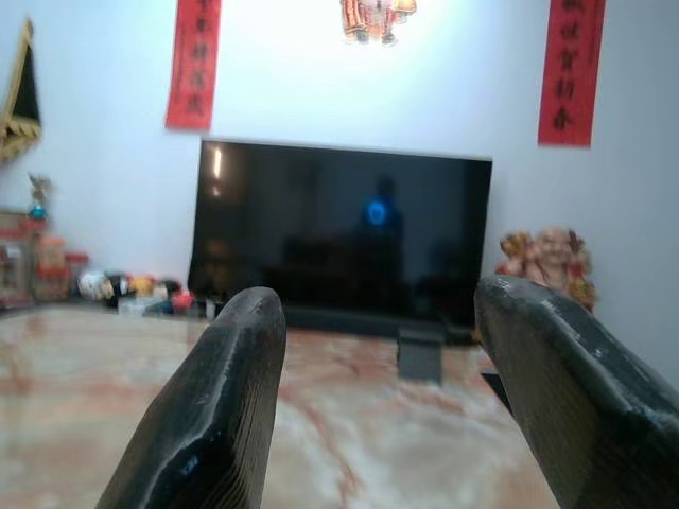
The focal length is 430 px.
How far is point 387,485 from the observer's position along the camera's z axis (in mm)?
362

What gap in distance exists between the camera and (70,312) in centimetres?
90.1

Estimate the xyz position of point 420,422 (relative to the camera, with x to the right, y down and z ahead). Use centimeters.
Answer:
(9.3, 19.8, 49.2)

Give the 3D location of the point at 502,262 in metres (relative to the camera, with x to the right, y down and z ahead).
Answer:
(0.594, 0.048, 1.571)

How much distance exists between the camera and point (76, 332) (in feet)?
2.592

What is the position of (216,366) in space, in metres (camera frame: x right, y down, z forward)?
(-0.019, 0.018, 0.066)

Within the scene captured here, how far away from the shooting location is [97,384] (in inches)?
20.43

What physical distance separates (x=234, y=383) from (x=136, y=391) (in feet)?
1.700

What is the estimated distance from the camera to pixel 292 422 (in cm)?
46.3

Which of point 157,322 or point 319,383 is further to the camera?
point 157,322

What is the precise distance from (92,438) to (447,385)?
447 mm

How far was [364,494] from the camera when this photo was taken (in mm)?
346

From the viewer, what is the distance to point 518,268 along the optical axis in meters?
1.372

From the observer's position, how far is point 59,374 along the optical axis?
54.0cm

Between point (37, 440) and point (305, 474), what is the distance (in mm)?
243

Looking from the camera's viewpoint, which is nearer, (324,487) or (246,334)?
(246,334)

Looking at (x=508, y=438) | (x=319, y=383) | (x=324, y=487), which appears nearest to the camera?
(x=324, y=487)

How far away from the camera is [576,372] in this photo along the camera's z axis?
64 millimetres

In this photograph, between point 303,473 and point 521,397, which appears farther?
point 303,473

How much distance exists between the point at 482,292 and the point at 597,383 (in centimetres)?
4.4

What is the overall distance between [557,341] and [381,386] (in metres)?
0.558

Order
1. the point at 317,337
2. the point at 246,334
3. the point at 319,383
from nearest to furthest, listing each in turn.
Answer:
the point at 246,334 → the point at 319,383 → the point at 317,337

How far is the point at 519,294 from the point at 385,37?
1.699 metres
